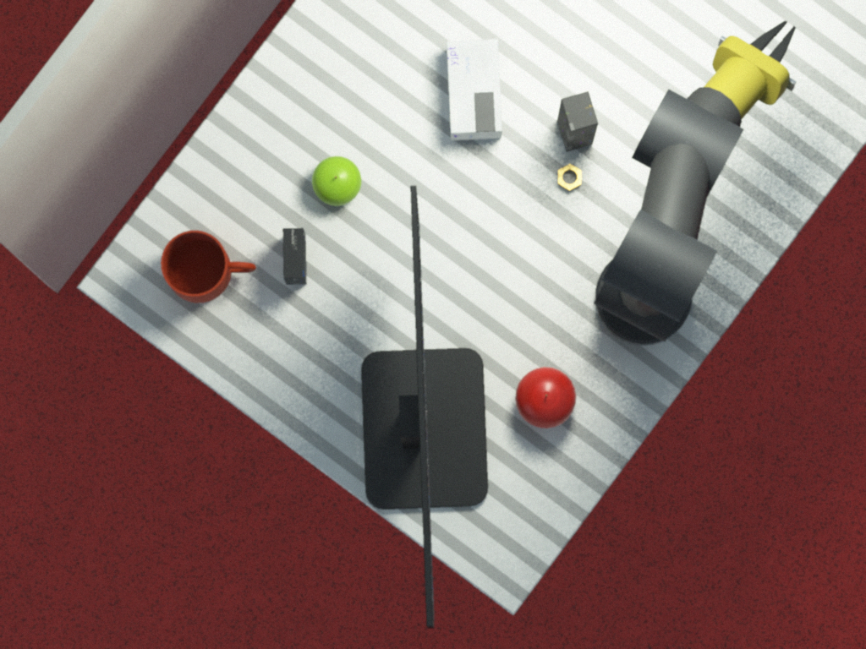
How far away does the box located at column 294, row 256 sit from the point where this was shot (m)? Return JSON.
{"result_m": 5.04}
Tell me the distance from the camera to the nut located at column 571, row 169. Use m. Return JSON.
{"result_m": 5.11}
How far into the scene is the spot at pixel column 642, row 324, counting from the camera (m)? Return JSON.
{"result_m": 4.98}
